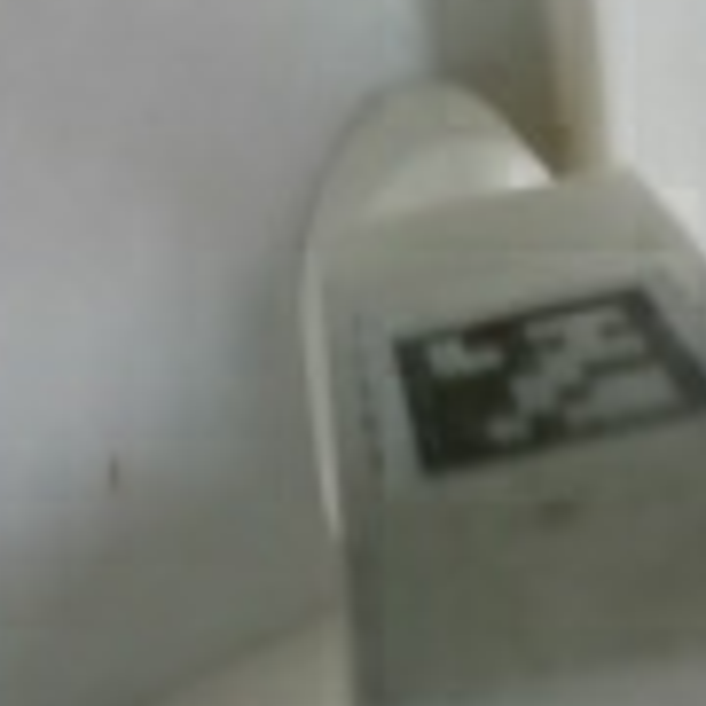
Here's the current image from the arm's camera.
What's the range from the camera to pixel (505, 90) (cm)? Answer: 15.6
What's the range from the camera to pixel (553, 35) (cm)? Answer: 15.2
What's the range from the camera to pixel (403, 529) (cm)? Answer: 7.3
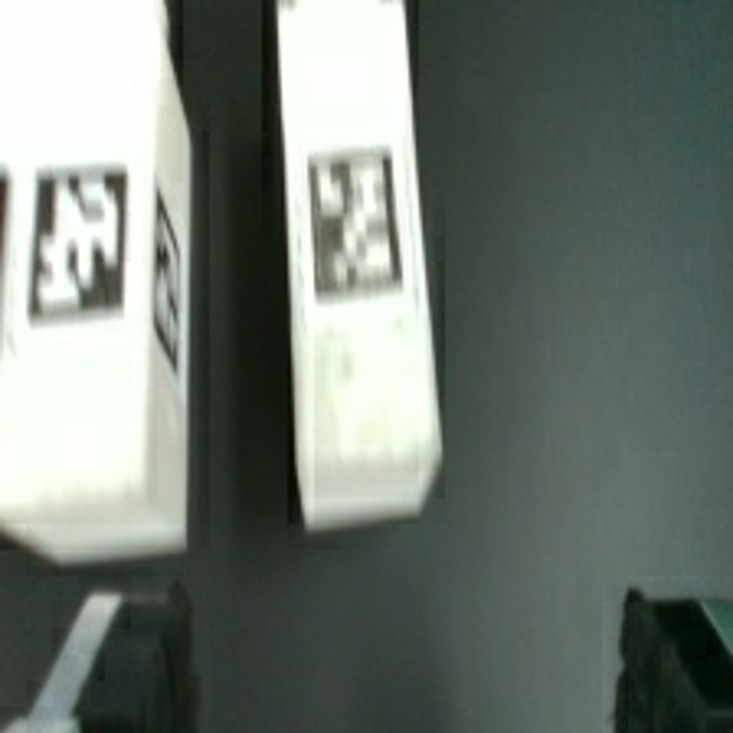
What's the range from the camera to pixel (436, 646) (cm)? Answer: 13.0
What's the range from the camera to pixel (24, 479) (cm)? Answer: 9.9
What's the range from the camera to pixel (675, 571) (cm)? Answer: 13.9
